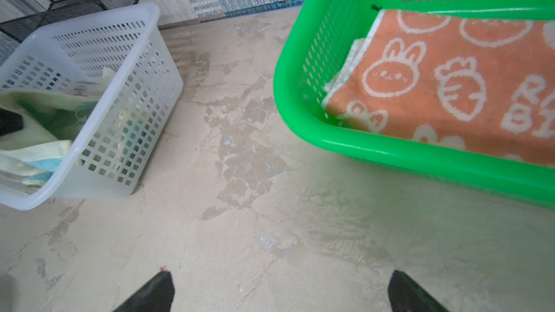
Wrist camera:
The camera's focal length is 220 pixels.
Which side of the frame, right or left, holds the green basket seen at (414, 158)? right
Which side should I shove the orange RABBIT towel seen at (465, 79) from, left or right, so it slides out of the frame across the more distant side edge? right
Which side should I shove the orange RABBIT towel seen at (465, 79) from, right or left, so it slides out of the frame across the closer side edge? left
